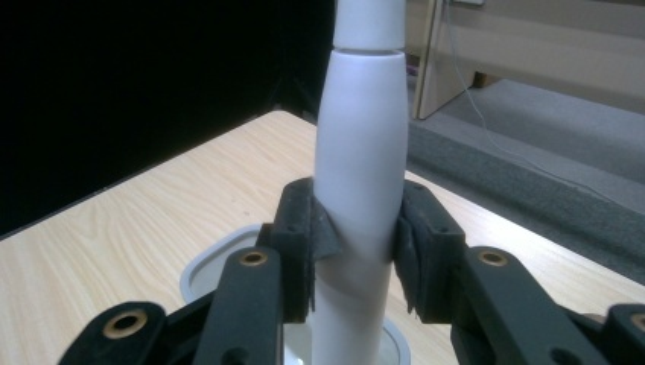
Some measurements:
- Quick one: depth of the spot at [139, 344]?
1: 5.3 centimeters
2: 3.2 centimeters
- 1
- Let me know the depth of the toothbrush at [358, 152].
1: 11.4 centimeters
2: 8.1 centimeters
3: 16.0 centimeters
- 2
- Does the spot at [104, 306] lie farther from the camera than the spot at [467, 84]?
1: No
2: Yes
- 1
- camera to the spot at [514, 209] distance pls
1: 149.4 centimeters
2: 66.9 centimeters
3: 100.0 centimeters
4: 44.8 centimeters
- 1
- i need the depth for the spot at [583, 350]
1: 4.7 centimeters
2: 3.2 centimeters
- 1
- Where along the depth axis is the spot at [428, 286], counting from the camera?
1: 3.8 centimeters
2: 30.1 centimeters
3: 15.1 centimeters
4: 7.5 centimeters
- 4
